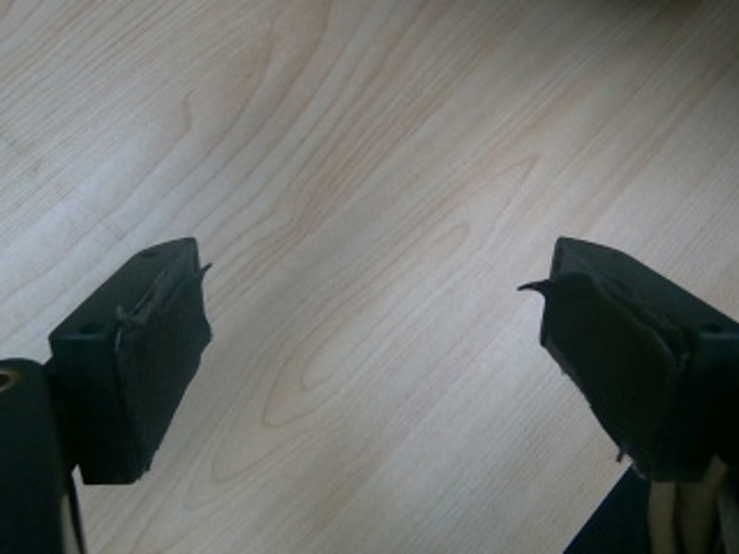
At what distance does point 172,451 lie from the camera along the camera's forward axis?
0.653 feet

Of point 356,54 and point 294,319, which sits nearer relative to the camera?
point 294,319

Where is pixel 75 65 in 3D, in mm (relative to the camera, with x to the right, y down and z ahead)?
(-132, -95, 216)

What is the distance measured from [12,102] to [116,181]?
5.8cm

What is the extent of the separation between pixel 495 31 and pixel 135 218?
0.194m

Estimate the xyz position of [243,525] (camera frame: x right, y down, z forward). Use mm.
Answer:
(-51, 100, 199)

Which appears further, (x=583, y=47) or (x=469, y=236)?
(x=583, y=47)

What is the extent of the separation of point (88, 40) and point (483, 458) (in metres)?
0.256

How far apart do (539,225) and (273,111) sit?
0.134 m

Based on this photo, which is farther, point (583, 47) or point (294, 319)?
point (583, 47)

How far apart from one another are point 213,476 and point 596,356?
165 millimetres

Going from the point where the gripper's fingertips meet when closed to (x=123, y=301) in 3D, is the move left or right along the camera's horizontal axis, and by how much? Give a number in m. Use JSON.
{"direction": "left", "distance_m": 0.037}

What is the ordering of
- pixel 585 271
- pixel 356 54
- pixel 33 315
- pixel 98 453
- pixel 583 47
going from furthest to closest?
pixel 583 47
pixel 356 54
pixel 33 315
pixel 585 271
pixel 98 453

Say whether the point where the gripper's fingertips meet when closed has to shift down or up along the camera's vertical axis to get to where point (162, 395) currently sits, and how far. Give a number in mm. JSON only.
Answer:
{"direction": "down", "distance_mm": 25}

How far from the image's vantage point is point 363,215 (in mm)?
226

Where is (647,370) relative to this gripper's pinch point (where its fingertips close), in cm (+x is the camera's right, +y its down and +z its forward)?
(4.3, 1.9, -3.1)

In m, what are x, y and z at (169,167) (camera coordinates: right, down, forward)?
(-0.088, -0.048, 0.216)

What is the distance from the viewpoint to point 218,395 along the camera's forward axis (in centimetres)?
20.5

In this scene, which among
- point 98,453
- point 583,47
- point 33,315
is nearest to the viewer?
point 98,453

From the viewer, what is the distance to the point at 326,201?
0.225m

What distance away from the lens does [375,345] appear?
219mm

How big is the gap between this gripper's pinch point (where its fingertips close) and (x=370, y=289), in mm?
115

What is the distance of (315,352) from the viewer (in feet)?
0.703

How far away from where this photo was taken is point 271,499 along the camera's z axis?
0.664 ft

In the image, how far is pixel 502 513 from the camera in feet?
0.713

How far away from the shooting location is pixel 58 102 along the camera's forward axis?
21.2cm

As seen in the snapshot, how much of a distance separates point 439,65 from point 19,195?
0.199m
